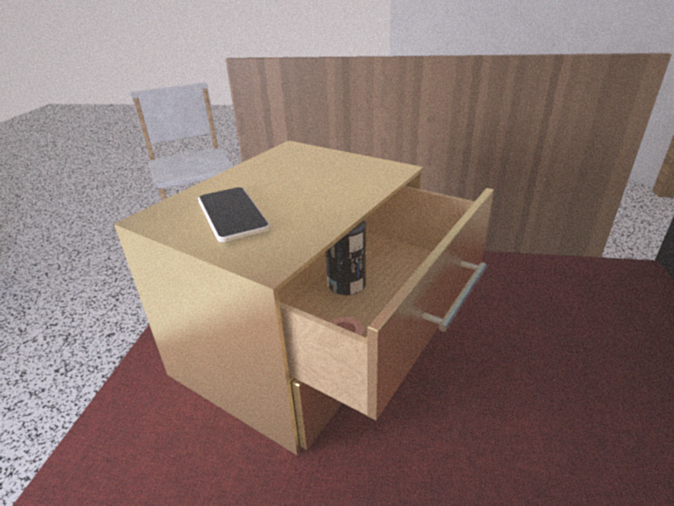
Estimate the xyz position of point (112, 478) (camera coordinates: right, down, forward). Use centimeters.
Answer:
(-32.9, 33.1, 65.1)

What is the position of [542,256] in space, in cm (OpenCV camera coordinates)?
(50.4, 0.9, 108.9)

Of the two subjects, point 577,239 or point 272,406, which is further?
point 577,239

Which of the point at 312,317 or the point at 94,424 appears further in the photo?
the point at 94,424

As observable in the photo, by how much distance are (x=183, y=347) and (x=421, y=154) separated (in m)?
0.903

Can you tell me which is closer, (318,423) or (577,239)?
(318,423)

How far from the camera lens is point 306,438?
2.148ft

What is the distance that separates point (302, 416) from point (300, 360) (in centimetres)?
11.3

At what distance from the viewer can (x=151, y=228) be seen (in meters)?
0.630

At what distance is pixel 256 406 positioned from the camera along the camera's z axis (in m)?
0.668

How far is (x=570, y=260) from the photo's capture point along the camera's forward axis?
1073mm

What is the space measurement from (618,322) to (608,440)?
299mm

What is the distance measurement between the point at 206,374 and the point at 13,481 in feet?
4.197

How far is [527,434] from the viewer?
686 mm

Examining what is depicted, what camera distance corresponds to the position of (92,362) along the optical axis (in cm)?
191.2

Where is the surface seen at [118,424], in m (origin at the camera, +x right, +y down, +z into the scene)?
(-0.359, 0.282, 0.728)

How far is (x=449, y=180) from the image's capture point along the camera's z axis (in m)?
1.352

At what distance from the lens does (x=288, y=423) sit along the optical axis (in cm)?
63.7

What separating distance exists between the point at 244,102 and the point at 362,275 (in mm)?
836

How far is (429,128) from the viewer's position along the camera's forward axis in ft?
4.187

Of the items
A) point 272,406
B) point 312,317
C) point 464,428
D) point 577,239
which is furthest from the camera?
point 577,239

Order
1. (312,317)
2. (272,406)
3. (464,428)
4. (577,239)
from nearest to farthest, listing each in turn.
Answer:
(312,317), (272,406), (464,428), (577,239)

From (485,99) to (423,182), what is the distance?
0.293 m
